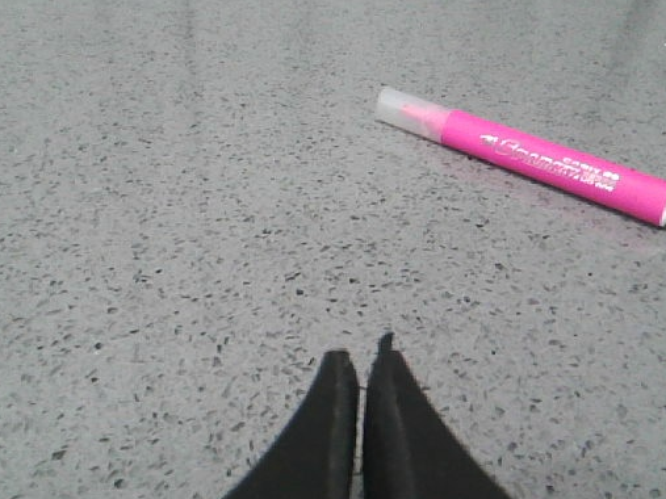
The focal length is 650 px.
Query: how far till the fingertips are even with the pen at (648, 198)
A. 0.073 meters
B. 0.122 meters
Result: B
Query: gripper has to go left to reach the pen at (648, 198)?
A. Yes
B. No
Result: B
